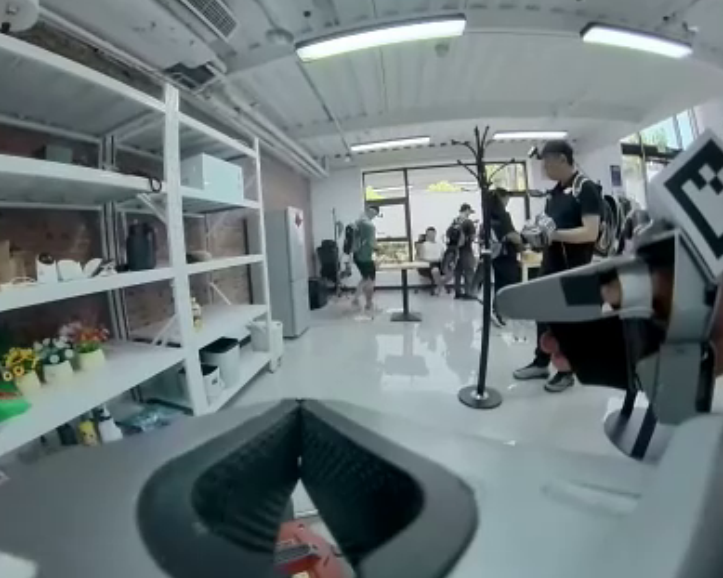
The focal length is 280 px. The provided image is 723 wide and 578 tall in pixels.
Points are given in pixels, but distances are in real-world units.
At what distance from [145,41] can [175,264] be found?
152.0cm

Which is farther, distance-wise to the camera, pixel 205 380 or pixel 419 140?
pixel 419 140

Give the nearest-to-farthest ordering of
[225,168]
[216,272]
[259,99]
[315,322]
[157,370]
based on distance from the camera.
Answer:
[157,370] < [225,168] < [216,272] < [259,99] < [315,322]

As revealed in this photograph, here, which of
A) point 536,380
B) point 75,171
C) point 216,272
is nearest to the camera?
point 75,171

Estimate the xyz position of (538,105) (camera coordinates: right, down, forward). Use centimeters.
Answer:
(257.9, -248.0, 330.0)

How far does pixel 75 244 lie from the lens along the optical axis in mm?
1014

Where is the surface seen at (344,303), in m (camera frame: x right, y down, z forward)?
(-0.278, 0.255, 4.770)

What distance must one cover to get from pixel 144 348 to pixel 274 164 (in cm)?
342.0

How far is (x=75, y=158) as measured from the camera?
0.93 m

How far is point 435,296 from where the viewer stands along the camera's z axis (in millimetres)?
5093

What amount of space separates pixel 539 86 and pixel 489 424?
148.77 inches

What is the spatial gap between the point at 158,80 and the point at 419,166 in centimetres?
468.2

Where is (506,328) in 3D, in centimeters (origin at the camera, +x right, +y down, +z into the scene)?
(163.9, 44.4, 311.0)

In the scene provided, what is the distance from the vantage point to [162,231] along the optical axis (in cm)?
165.7

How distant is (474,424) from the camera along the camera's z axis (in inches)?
60.01

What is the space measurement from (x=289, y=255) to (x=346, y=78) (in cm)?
203.5

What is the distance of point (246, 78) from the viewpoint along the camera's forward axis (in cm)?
223.4

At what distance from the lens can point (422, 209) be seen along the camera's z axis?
5.33 metres

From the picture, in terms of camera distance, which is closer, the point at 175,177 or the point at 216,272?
the point at 175,177

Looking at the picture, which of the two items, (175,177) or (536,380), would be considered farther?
(536,380)

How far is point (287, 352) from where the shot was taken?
2.67 m

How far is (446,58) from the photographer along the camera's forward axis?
7.555 feet

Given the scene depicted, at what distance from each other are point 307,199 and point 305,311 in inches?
113.14
